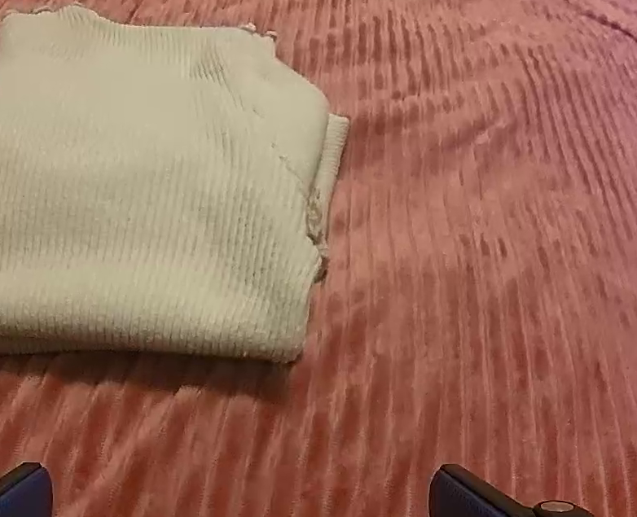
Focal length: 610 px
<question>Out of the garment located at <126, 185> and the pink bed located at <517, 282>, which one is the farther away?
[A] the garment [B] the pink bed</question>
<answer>[B]</answer>
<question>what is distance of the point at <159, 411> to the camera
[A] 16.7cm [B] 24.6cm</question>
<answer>[B]</answer>
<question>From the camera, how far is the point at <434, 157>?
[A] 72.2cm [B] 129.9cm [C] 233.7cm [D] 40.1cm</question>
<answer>[D]</answer>
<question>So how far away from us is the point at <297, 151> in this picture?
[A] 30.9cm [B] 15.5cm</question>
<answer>[A]</answer>
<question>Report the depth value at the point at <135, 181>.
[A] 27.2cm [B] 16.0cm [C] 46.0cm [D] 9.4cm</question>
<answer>[A]</answer>
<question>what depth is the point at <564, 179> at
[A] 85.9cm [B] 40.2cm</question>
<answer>[B]</answer>
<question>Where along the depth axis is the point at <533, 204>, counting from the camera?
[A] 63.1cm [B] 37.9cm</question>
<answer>[B]</answer>
